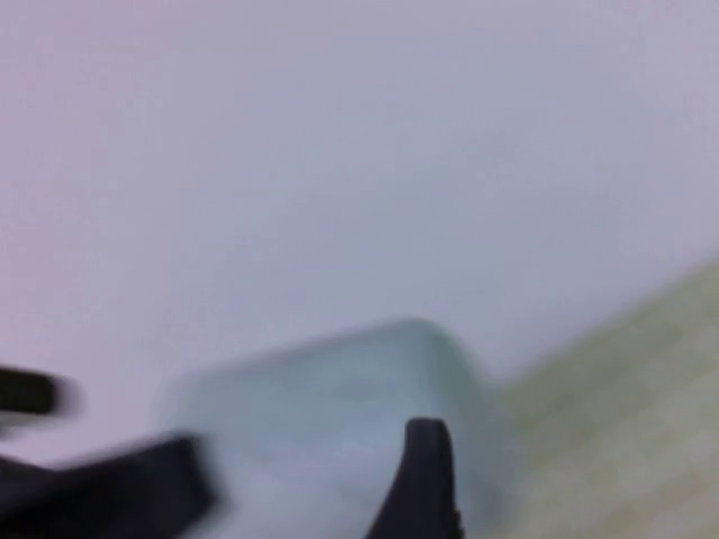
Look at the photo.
Please report the distance between the lens and pixel (56, 191).
=> Roughly 52.7 centimeters
What is the distance between the camera and pixel (75, 277)?
=> Roughly 57.6 centimeters
How far off is pixel (75, 277) from pixel (56, 191)?
=> Roughly 8.3 centimeters
How far into the scene is pixel (595, 147), counting from the camera?
=> Roughly 50.4 centimeters
How far back from pixel (673, 514) is pixel (620, 211) along the optical axis?
=> Roughly 9.7 centimeters
Does pixel (288, 211) sit beyond the 95 centimeters mark from the camera?
=> No
What's the camera depth reading for pixel (230, 262)?
=> Roughly 56.2 centimeters
